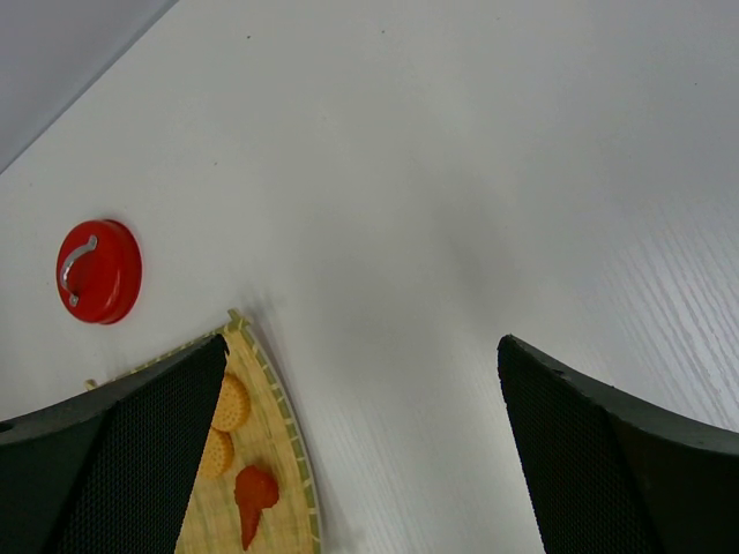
- Please identify which of the surface at column 647, row 343 and the surface at column 381, row 244 is nearest the camera.
- The surface at column 647, row 343
- If I'm looking through this camera, how far away is the surface at column 446, row 499 in cm? Round it.
- 32 centimeters
- How far away from the viewer does the surface at column 326, row 504 sit in cm? Round it.
- 35 centimeters
- Tell me the distance from the viewpoint to the surface at column 565, row 191. (Unit: cm) Round it.
- 29 centimeters
- Looking at this photo, what's the depth of the surface at column 103, row 167 in cm? Round it.
- 48 centimeters
- What's the range from the camera to the surface at column 306, row 70 in cm? Round it.
- 37 centimeters
- Please estimate how far the surface at column 306, row 70 lies from the surface at column 103, row 167. (Unit: cm) Round it.
- 26 centimeters
